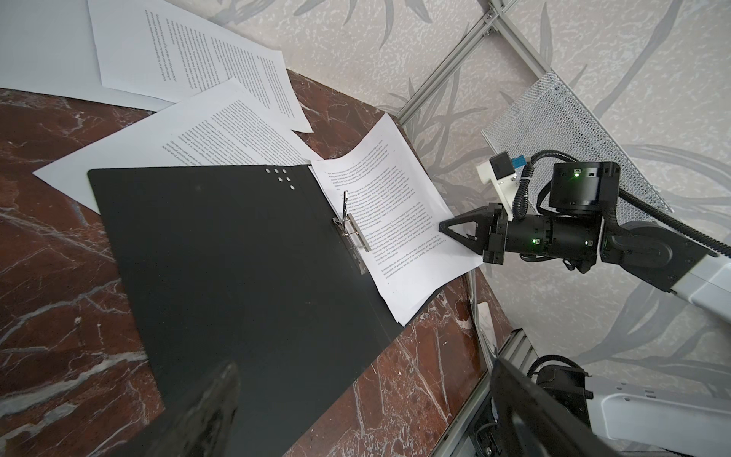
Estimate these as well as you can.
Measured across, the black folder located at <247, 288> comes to 0.260 m.
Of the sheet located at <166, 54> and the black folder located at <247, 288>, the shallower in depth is the black folder.
